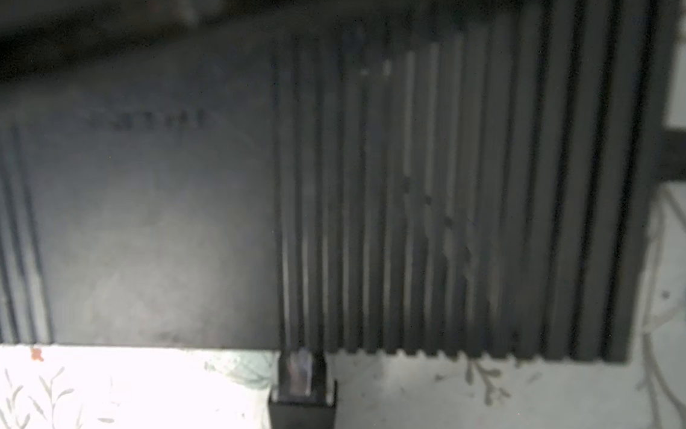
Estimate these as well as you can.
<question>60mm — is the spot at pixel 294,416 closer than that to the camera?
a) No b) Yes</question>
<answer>a) No</answer>
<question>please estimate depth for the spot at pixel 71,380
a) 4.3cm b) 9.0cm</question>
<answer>b) 9.0cm</answer>
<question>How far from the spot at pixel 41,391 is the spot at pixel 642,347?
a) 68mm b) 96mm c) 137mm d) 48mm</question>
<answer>c) 137mm</answer>
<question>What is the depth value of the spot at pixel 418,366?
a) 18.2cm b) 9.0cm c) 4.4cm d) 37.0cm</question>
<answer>b) 9.0cm</answer>
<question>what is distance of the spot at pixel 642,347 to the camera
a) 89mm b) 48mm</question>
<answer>a) 89mm</answer>
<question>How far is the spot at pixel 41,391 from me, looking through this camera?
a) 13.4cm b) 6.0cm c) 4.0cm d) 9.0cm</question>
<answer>d) 9.0cm</answer>
